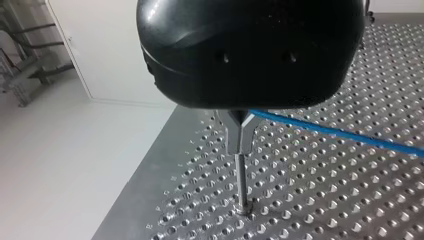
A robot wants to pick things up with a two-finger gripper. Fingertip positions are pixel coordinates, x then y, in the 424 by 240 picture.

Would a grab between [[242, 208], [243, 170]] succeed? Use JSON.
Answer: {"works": true}

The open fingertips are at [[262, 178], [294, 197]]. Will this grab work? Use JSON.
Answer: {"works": false, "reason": "misses"}

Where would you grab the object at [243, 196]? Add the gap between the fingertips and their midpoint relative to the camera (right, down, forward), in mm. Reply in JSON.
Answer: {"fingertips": [[226, 180], [256, 197]], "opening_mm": 34, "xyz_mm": [24, 57, 280]}

